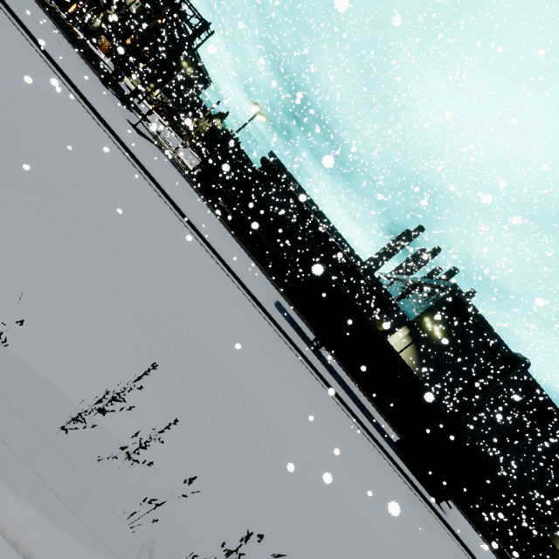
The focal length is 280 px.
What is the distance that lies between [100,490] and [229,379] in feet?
12.1

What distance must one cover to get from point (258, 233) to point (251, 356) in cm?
2042

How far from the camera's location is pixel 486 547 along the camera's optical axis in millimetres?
10633

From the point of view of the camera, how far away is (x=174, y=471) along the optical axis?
3527 millimetres

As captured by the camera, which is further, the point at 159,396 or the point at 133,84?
the point at 133,84

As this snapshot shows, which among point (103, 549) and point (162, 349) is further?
point (162, 349)

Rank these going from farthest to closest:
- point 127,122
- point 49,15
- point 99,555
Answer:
1. point 49,15
2. point 127,122
3. point 99,555

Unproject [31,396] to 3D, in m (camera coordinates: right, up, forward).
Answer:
(-2.46, -1.16, 2.77)

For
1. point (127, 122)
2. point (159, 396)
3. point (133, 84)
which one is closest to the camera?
point (159, 396)

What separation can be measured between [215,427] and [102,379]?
208cm

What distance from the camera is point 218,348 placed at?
276 inches

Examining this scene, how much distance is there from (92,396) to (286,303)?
19364 mm

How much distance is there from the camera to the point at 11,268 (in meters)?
3.59

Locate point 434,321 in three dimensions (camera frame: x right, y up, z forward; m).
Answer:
(19.41, -5.30, 35.00)

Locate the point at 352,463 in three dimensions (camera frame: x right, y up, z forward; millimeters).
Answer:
(2461, -6203, 9430)

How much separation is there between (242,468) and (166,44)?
72905 millimetres

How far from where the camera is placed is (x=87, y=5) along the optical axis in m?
30.8

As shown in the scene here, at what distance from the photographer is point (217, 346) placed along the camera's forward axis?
6.99 metres

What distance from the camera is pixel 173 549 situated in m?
2.89

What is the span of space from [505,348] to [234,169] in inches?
1479

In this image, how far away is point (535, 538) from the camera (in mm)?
35969

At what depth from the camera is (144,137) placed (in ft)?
68.1

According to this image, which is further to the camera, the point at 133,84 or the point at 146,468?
the point at 133,84
